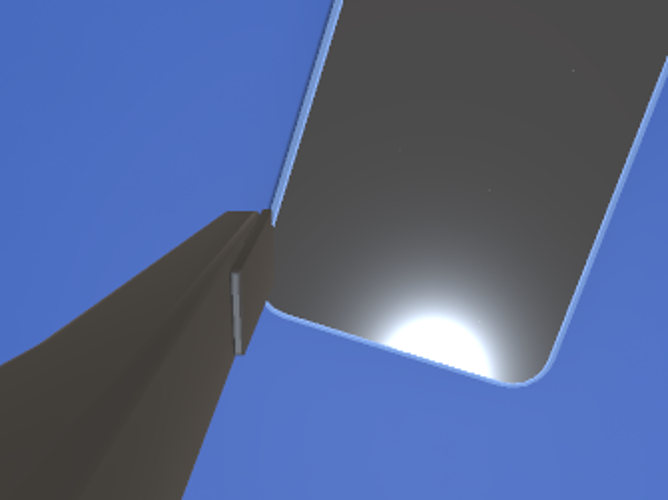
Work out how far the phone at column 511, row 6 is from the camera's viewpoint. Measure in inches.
8.7 inches
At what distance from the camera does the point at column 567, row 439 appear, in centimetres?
26.0 centimetres
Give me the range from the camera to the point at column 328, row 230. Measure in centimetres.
24.1 centimetres
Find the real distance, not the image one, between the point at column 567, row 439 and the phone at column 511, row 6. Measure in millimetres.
113 millimetres
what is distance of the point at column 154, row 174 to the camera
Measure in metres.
0.249 metres
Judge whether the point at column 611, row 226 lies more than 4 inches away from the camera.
Yes
